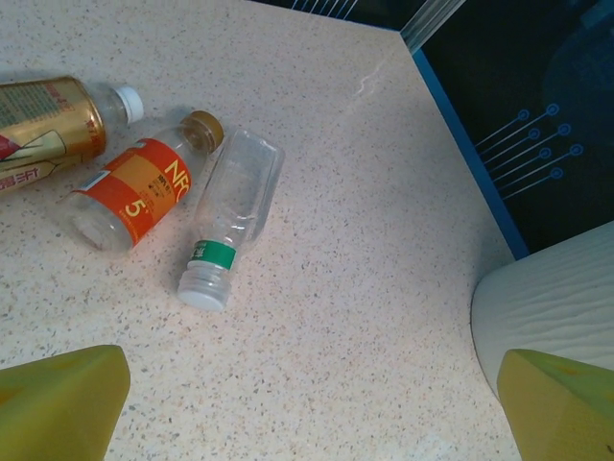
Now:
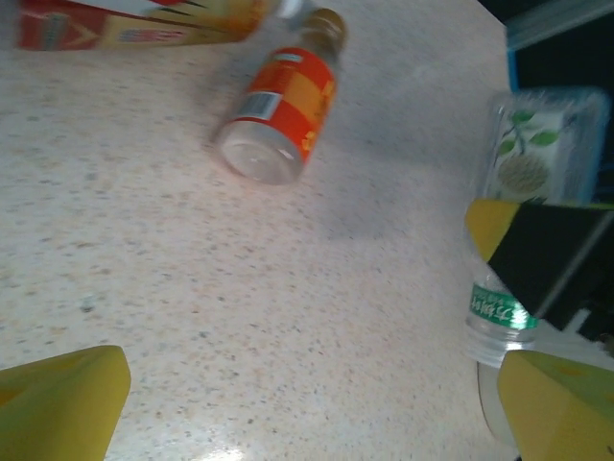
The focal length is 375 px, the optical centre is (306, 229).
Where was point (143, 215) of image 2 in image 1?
[50, 320]
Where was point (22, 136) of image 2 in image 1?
out of view
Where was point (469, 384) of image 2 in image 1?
[471, 376]
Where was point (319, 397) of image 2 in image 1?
[279, 433]
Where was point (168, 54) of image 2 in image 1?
[47, 185]
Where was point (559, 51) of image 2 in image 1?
[459, 33]
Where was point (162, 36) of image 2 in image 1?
[19, 178]
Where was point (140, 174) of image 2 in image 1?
[41, 287]
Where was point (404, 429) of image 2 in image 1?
[396, 443]
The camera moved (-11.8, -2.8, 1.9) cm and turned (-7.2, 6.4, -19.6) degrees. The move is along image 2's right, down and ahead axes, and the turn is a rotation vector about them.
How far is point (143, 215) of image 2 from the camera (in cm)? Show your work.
In image 1: (50, 320)
Lens distortion: small
Without the rotation = (50, 320) rotated by (7.2, -6.4, 19.6) degrees = (-23, 173)
Parallax in x = -23 − 143 = -166 px
Pixels from centre = -23 − 306 = -329 px
Depth = (focal length × move right − pixels from centre × move ahead) / parallax = (375 × (-11.8) − (-329) × 1.9) / (-166) = (-4425 − (-625.1)) / (-166) = -3799.9 / (-166) = 22.9 cm
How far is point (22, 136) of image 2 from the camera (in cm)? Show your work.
In image 1: out of view, so can't triangulate
Depth ≈ 19.0 cm
